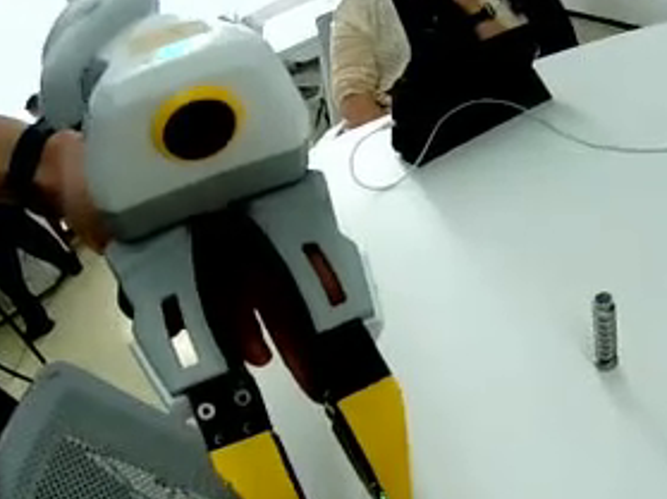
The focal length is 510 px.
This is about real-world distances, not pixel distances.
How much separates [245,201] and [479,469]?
0.675 ft

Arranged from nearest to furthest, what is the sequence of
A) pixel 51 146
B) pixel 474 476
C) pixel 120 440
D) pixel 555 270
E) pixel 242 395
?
pixel 242 395 → pixel 51 146 → pixel 474 476 → pixel 120 440 → pixel 555 270

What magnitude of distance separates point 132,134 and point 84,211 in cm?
10.1

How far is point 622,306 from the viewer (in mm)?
314

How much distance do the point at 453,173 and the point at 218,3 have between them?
13.402 feet

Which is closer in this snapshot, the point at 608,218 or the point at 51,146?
the point at 51,146

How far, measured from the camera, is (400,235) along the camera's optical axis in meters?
0.499

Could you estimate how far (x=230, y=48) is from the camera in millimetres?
135

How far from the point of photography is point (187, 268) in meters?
0.169

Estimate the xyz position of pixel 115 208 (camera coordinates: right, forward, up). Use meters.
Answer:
(-0.071, 0.154, 0.015)

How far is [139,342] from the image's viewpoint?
154 mm

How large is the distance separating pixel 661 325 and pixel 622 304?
3.5 cm

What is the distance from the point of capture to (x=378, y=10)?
1073 millimetres

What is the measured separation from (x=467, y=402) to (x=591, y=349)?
0.092 m

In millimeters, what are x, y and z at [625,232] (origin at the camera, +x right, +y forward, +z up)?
(242, 370, 20)

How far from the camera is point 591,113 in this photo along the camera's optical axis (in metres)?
0.549

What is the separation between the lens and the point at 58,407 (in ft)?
0.883

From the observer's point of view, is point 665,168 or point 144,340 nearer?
point 144,340

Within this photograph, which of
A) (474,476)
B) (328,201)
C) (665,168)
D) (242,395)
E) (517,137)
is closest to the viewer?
(242,395)

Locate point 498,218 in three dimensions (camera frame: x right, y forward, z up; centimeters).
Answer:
(15.5, 45.8, 3.2)

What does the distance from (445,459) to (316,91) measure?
210.1 centimetres

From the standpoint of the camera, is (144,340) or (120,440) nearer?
(144,340)

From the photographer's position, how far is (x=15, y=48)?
3.633m
